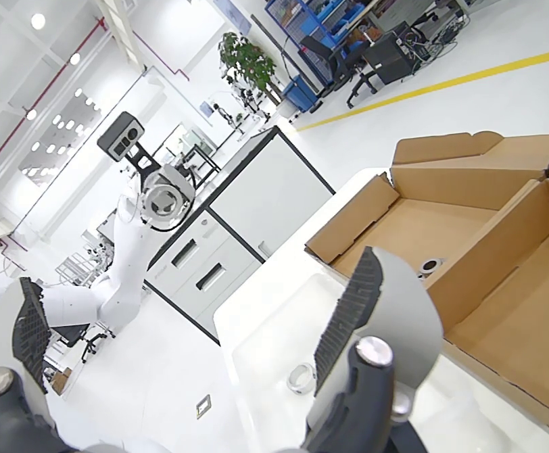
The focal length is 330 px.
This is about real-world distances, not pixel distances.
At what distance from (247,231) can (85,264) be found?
5.110 metres

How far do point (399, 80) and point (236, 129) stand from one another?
2.637 m

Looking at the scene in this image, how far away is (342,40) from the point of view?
4218 mm

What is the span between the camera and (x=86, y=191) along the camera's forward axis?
5.292 m

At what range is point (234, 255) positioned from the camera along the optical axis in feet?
3.845

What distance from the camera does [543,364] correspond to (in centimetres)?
32.7

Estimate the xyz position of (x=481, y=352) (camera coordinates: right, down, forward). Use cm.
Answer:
(22.0, 13.6, 37.6)

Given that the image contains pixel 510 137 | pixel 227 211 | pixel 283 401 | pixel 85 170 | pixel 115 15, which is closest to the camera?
pixel 283 401

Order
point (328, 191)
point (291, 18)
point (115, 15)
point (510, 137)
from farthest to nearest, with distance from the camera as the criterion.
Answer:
point (115, 15)
point (291, 18)
point (328, 191)
point (510, 137)

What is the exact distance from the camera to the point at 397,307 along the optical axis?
86mm

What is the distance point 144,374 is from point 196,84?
4.937m

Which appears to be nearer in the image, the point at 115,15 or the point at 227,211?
the point at 227,211

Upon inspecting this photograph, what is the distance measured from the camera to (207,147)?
5700mm

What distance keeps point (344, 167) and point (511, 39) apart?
1.388 metres

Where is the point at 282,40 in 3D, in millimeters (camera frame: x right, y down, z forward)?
(69, -2356, 4421)

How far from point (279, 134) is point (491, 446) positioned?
100.0 cm

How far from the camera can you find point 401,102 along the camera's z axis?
3230 millimetres

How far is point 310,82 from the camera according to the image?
469.6 centimetres

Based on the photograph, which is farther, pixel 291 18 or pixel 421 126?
pixel 291 18

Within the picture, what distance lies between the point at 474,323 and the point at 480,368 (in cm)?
9.8

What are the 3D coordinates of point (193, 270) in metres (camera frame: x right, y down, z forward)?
(-0.298, 0.159, 1.131)

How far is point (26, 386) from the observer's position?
6.4 cm
